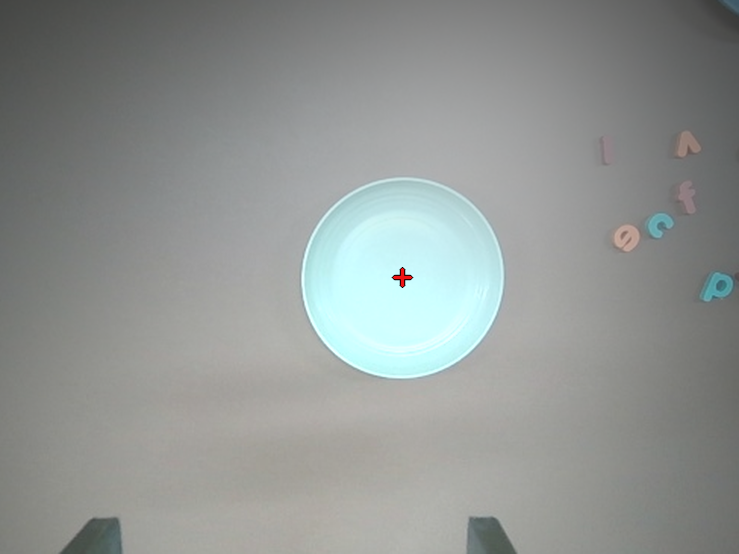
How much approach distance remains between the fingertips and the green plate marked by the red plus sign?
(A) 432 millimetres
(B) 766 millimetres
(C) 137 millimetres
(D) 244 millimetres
A
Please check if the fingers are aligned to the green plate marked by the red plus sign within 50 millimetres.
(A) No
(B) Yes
A
